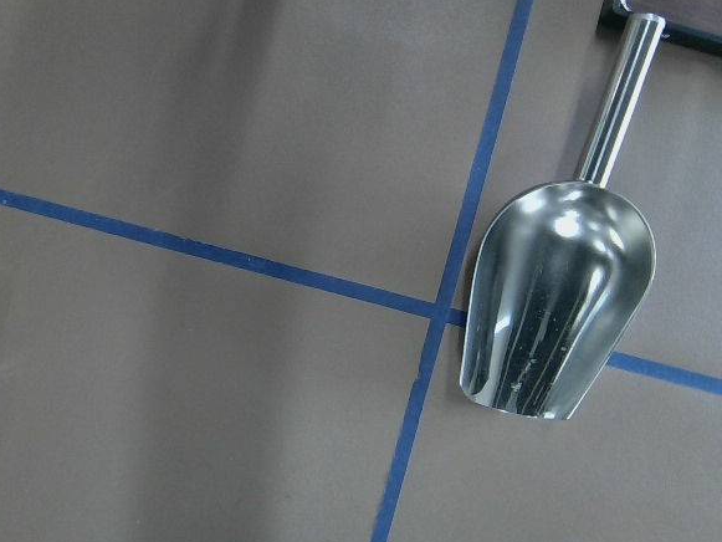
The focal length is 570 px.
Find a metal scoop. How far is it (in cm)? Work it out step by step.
Position in the image: (566, 264)
Opposite edges: (532, 190), (654, 256)
Size in the image = √((654 - 532)² + (256 - 190)²) = 139 px
True size ≈ 7.8 cm
Distance from the camera = focal length · true size / size in the image = 570 · 7.8 / 139 = 32.0 cm
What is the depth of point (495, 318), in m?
0.341
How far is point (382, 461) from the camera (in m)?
0.365
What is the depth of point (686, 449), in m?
0.362
